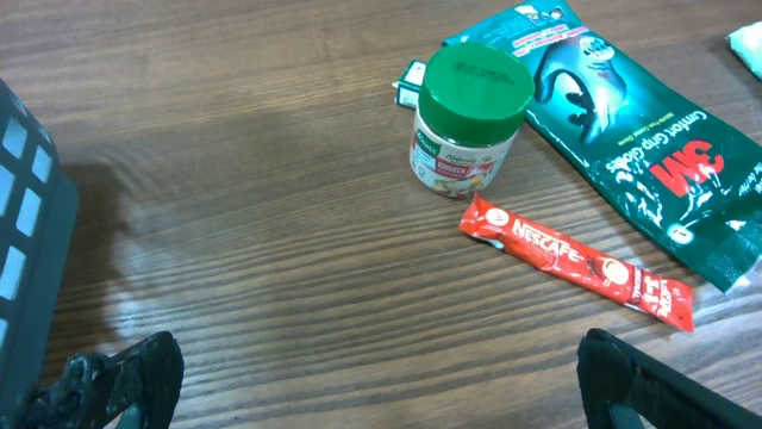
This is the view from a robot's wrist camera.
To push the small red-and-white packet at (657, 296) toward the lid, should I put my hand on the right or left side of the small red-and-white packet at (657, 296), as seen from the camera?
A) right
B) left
A) right
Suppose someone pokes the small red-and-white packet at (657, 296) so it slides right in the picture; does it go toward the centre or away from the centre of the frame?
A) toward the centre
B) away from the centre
B) away from the centre
